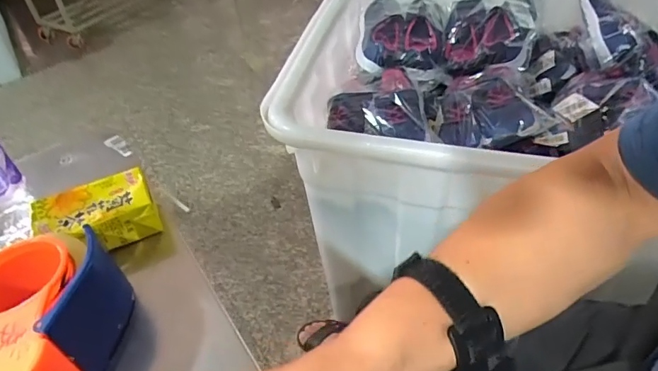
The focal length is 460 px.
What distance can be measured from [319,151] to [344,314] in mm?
528

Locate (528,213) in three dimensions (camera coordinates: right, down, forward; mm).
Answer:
(130, 18, 301)

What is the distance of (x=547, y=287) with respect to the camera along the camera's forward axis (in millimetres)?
288

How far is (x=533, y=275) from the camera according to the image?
0.28 meters

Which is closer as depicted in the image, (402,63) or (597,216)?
(597,216)

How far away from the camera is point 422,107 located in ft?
3.17

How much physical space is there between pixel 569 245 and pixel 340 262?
0.68 meters

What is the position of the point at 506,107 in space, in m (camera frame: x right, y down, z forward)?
(0.317, -0.139, 0.826)

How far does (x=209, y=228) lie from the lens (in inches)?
55.13

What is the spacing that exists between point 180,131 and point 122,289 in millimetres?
1390

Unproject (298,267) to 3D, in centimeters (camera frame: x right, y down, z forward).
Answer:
(-8.4, 23.1, 129.2)

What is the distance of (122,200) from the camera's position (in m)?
0.45

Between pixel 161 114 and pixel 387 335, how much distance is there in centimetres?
166.5

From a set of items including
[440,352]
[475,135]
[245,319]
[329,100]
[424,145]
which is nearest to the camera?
[440,352]

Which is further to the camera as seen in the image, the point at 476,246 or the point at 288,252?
the point at 288,252

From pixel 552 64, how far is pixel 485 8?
0.21 m

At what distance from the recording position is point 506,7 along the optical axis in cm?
107.5

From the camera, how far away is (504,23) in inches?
41.59

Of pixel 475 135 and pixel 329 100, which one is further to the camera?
pixel 329 100

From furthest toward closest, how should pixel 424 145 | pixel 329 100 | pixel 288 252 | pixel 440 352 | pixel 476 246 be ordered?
1. pixel 288 252
2. pixel 329 100
3. pixel 424 145
4. pixel 476 246
5. pixel 440 352

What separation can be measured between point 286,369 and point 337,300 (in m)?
0.81

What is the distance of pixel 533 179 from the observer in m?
0.32

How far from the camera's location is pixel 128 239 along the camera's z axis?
45.3 centimetres
